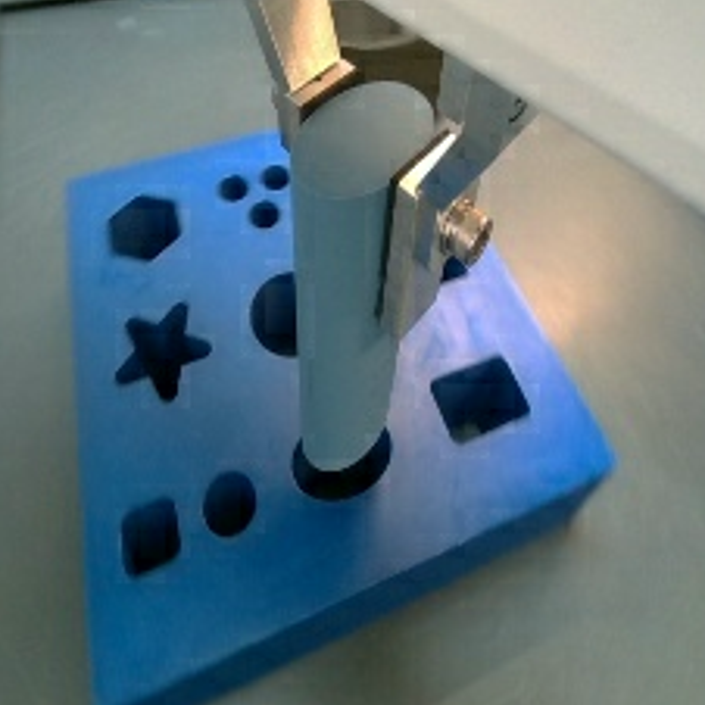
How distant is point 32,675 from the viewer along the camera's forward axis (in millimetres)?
208

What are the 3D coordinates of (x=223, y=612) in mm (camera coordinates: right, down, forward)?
(-49, 74, 182)

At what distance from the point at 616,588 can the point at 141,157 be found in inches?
14.98

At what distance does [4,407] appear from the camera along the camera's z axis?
0.27 m

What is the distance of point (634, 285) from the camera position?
350 millimetres

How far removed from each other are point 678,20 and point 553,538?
0.23 metres

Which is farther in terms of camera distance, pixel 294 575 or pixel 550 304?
pixel 550 304

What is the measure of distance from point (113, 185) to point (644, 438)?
33.3 cm

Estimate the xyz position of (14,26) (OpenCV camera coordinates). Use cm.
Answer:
(-31.9, -23.1, 44.6)

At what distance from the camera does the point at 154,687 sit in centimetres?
16.8

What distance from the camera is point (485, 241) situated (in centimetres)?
11.3

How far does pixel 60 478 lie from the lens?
25.0cm

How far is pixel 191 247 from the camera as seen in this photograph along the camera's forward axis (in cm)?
26.6

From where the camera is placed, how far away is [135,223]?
28.8cm

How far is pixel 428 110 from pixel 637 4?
2.75 inches

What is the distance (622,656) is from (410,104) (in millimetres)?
220

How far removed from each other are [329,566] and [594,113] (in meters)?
0.16

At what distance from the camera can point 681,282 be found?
1.167 ft

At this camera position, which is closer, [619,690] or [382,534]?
[382,534]

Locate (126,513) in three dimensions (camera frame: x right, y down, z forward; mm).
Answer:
(-93, 50, 196)

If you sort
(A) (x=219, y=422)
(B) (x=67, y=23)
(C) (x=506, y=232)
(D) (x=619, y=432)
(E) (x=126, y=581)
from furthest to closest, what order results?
(B) (x=67, y=23), (C) (x=506, y=232), (D) (x=619, y=432), (A) (x=219, y=422), (E) (x=126, y=581)

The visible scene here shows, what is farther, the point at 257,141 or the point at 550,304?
the point at 550,304

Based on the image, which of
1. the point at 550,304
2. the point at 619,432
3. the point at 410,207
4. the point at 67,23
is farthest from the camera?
the point at 67,23
